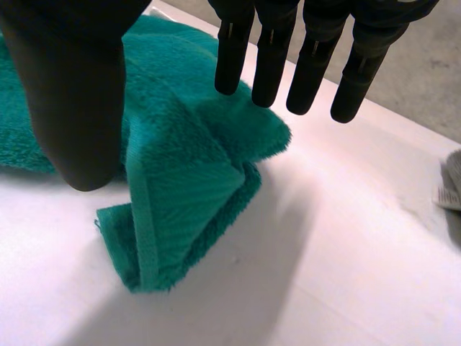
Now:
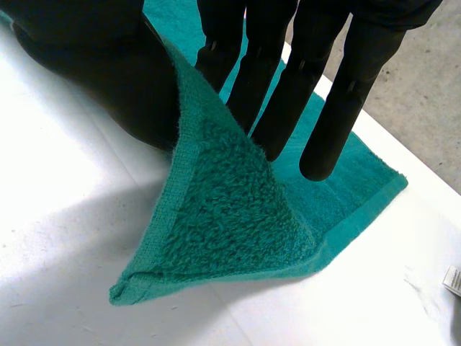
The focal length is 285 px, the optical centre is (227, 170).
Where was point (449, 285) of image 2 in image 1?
[437, 201]
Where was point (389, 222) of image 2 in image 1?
[374, 166]
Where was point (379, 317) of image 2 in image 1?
[394, 244]
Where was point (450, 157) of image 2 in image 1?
[403, 94]
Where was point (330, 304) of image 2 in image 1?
[355, 247]
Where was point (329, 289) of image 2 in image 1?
[349, 235]
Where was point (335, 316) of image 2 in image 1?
[361, 254]
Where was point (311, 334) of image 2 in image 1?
[349, 274]
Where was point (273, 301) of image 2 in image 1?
[311, 259]
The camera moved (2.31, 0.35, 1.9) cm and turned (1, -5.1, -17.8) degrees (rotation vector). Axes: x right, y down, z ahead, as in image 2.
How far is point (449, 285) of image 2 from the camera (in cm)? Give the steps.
Same point in image 1: (437, 201)
Lens distortion: small
Corrected for the turn = (437, 201) rotated by (-1, 5.1, 17.8) degrees = (457, 280)
Shift in x = 457 − 449 = 8 px, too small to triangulate
Depth ≈ 24.8 cm
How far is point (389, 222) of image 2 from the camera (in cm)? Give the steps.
Same point in image 1: (374, 166)
Lens distortion: small
Corrected for the turn = (374, 166) rotated by (-1, 5.1, 17.8) degrees = (401, 222)
Shift in x = 401 − 389 = 12 px
Pixels from centre = 401 − 227 = 174 px
Depth = (focal length × move right − pixels from centre × move ahead) ÷ shift = (285 × 2.31 − 174 × 1.9) ÷ 12 = (658.35 − 330.6) ÷ 12 = 327.75 ÷ 12 = 27.3 cm
